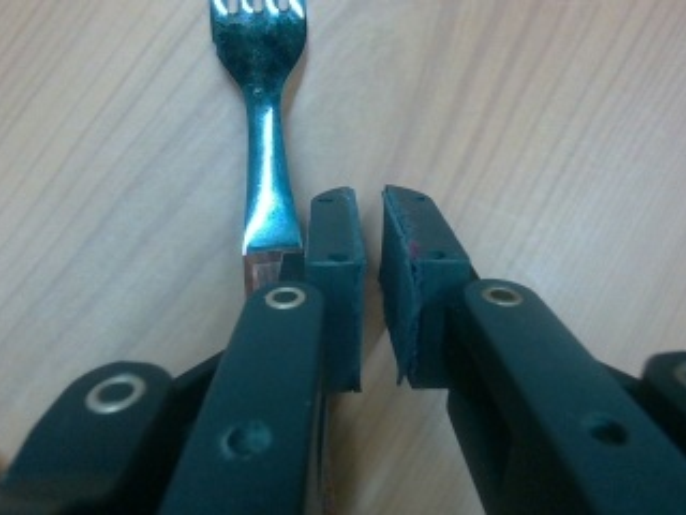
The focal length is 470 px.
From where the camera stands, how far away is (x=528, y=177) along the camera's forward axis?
0.154m

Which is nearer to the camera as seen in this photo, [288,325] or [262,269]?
[288,325]

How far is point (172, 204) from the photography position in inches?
5.53

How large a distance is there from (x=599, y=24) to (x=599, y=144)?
48mm

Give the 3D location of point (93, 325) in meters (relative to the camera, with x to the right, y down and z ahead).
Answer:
(-0.070, 0.019, 0.130)

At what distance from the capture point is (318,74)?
155 millimetres

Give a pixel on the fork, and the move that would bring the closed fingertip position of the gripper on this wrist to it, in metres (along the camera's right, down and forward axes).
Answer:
(264, 129), offset (-0.027, -0.032, 0.027)

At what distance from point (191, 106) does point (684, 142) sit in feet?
0.559

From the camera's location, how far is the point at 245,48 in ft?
0.476

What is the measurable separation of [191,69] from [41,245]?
0.071m

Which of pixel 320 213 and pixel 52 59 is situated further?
pixel 52 59

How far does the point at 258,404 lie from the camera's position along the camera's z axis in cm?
5.8

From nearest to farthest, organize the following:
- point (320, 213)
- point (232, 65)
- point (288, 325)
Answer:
1. point (288, 325)
2. point (320, 213)
3. point (232, 65)

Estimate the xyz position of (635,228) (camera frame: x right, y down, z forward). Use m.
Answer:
(0.097, -0.010, 0.154)

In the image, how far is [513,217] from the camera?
0.149 m

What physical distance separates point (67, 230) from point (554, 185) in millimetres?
153

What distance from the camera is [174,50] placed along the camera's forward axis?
15.3cm

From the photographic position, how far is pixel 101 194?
0.457ft
